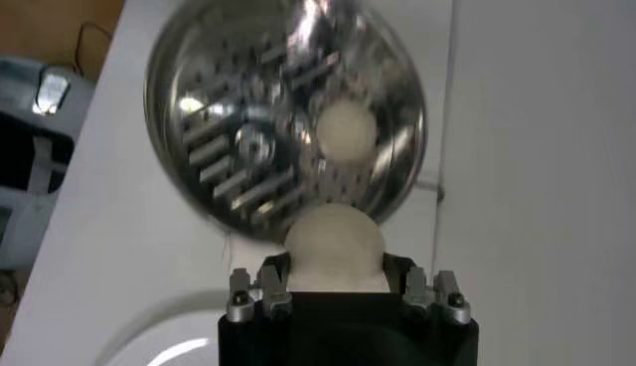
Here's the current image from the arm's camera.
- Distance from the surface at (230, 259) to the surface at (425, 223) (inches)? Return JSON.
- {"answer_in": 14.0}
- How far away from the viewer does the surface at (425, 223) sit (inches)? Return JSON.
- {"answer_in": 24.0}
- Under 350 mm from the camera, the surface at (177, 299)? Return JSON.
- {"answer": false}
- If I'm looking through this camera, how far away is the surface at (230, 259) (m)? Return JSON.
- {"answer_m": 0.499}
